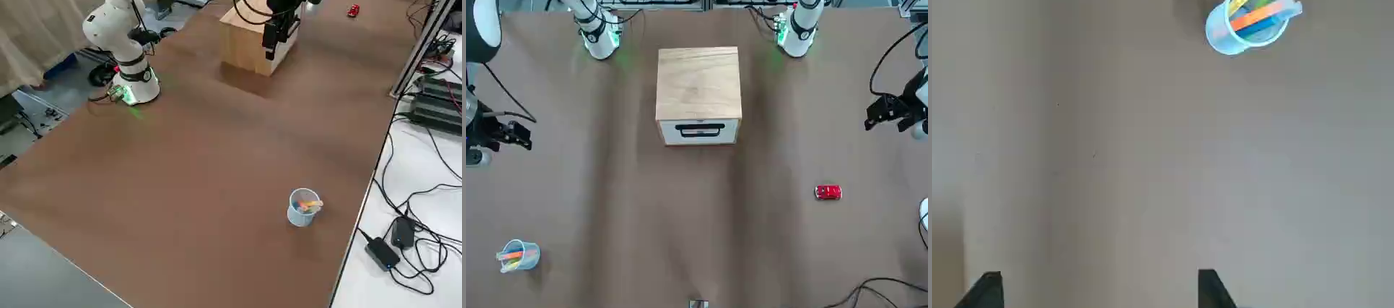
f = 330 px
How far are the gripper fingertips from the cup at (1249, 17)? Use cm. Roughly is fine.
44 cm
